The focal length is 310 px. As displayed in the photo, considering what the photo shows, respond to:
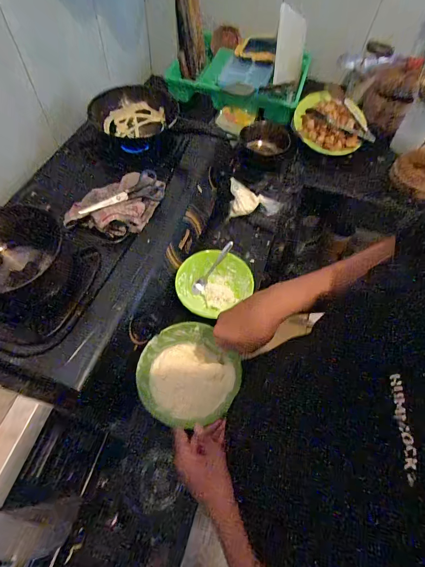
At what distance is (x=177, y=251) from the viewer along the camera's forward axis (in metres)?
0.651

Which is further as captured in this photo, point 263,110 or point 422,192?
point 263,110

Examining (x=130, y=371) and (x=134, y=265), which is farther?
(x=134, y=265)

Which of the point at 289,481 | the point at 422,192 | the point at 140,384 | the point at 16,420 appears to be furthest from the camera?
the point at 422,192

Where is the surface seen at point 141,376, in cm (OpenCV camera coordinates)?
(-11.9, 15.6, 52.4)

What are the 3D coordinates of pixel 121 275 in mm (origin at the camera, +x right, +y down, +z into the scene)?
(-168, -15, 581)

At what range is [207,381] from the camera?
1.771ft

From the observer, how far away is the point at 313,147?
90.7 cm

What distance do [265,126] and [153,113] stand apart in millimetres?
322

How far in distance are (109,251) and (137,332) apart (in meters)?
0.162

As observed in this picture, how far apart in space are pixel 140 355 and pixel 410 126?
95.2 cm

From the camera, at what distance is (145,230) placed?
0.624 metres

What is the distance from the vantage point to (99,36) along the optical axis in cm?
101.9

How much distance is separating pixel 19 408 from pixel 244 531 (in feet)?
0.917

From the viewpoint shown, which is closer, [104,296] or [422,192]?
[104,296]

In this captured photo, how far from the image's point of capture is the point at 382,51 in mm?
1036

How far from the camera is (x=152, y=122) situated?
77.2 cm

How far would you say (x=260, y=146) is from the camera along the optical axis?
0.921 meters

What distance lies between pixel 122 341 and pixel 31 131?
65.8 cm

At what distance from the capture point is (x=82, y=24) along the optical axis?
990mm

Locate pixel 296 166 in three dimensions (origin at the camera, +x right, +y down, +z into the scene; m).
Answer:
(0.236, -0.328, 0.882)

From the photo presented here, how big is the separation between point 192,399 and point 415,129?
951mm

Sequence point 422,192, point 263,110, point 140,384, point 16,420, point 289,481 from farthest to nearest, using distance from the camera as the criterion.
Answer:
1. point 263,110
2. point 422,192
3. point 140,384
4. point 289,481
5. point 16,420
